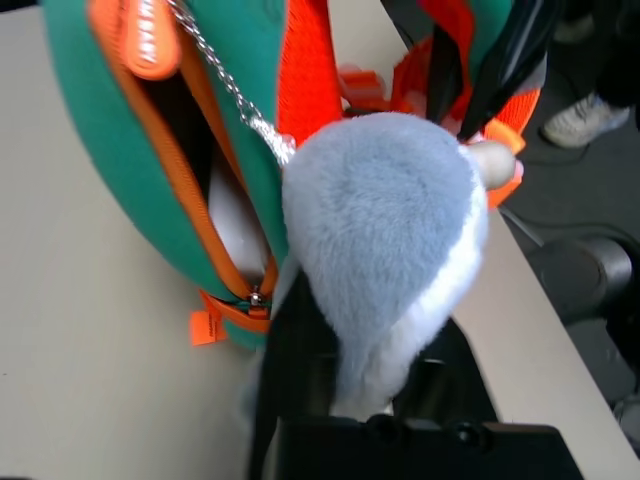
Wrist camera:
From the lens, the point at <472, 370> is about 0.084 meters away.
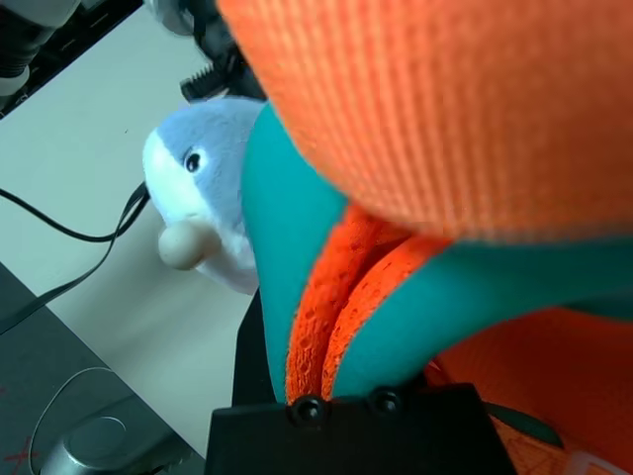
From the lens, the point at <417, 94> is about 0.041 meters away.
